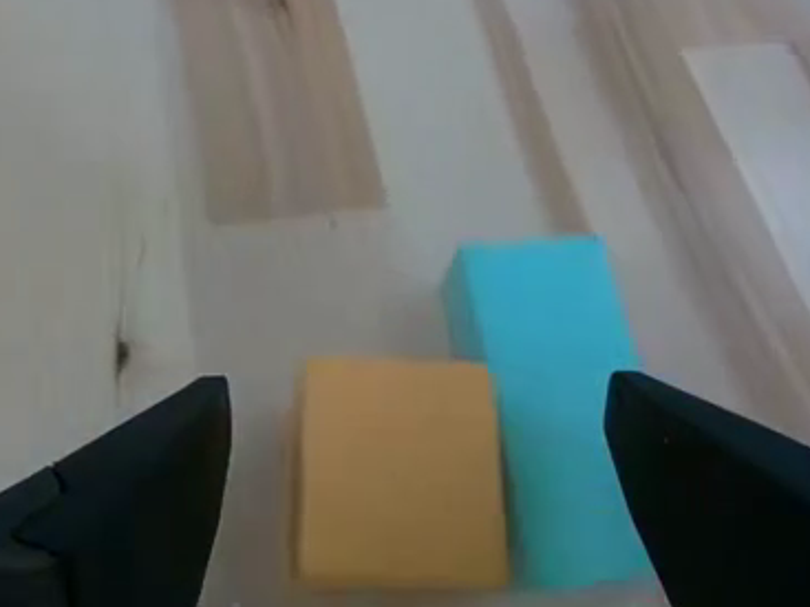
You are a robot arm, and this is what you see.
1. To move the view from the orange cube @ (398, 473) over to the light blue bar @ (544, 409), should the frame pan left or right?
Right.
2. In the camera image, is it false that the light blue bar @ (544, 409) isn't on the orange cube @ (398, 473)'s left?
No.
